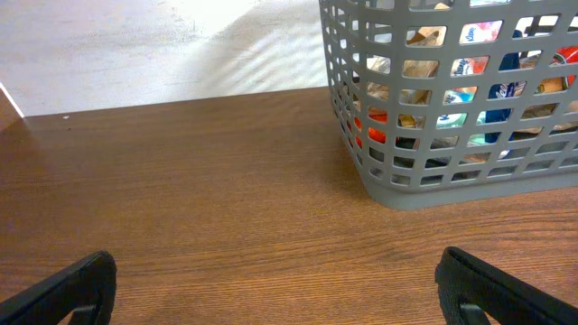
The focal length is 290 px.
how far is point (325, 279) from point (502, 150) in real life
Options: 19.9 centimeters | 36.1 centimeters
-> 19.9 centimeters
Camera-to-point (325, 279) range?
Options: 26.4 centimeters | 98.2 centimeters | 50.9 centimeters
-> 26.4 centimeters
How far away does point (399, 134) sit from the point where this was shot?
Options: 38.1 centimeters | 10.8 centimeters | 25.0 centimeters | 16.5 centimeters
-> 25.0 centimeters
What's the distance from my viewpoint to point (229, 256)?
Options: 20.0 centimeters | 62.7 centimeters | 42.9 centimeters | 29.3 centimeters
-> 29.3 centimeters
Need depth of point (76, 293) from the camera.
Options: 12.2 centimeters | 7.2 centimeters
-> 7.2 centimeters
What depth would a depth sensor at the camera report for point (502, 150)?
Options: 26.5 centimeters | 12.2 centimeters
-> 26.5 centimeters
